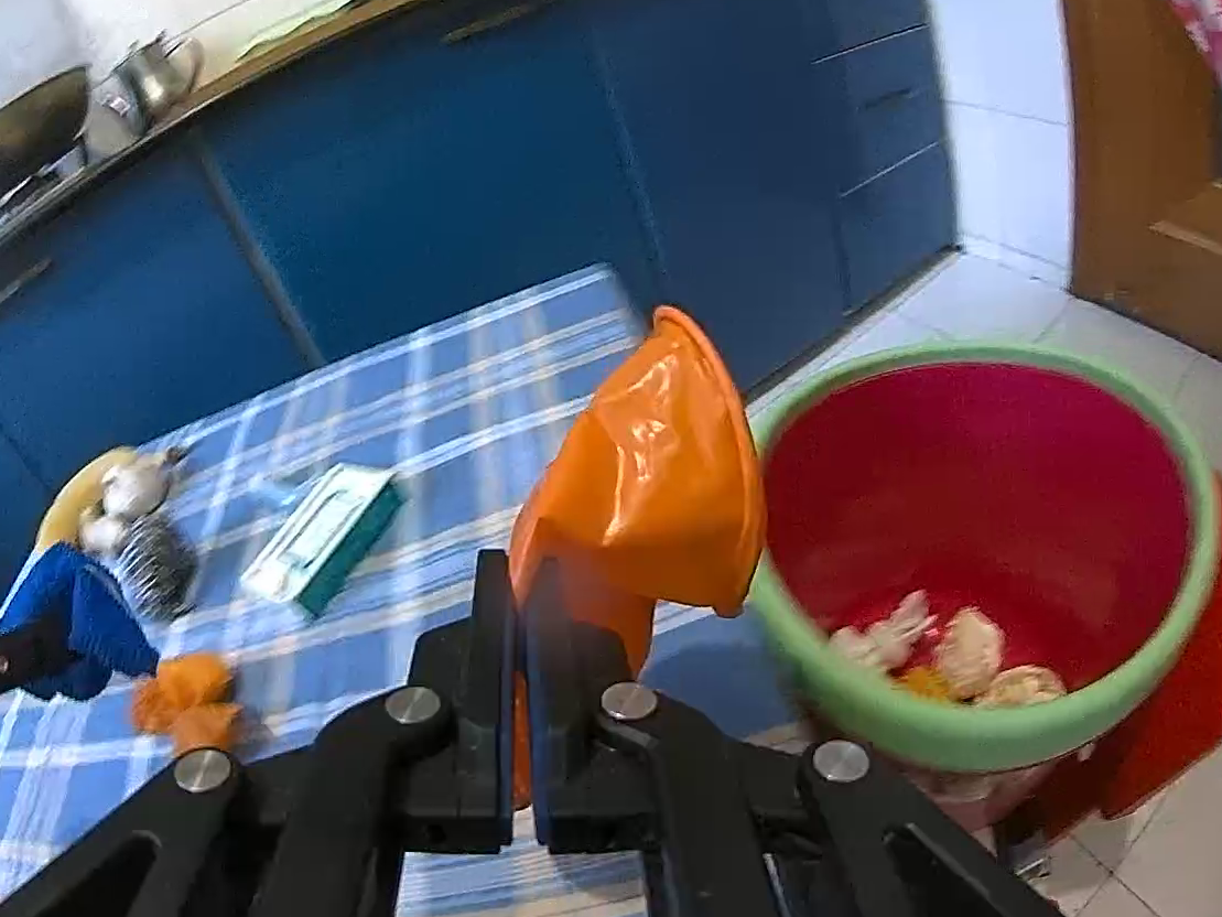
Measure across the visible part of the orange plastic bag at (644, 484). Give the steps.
Actual size ≈ 4.1 cm
Endpoints: (566, 435), (758, 557)
Size in the image = sqrt((758 - 566)^2 + (557 - 435)^2) = 227 px
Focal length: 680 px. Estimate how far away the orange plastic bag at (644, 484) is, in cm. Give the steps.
Distance from the camera = focal length * actual size / size in the image = 680 * 4.1 / 227 = 12.3 cm
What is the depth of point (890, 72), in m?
0.97
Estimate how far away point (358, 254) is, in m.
0.75
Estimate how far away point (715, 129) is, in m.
0.88
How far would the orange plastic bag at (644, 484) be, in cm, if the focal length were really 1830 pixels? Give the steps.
Distance from the camera = focal length * actual size / size in the image = 1830 * 4.1 / 227 = 33.1 cm
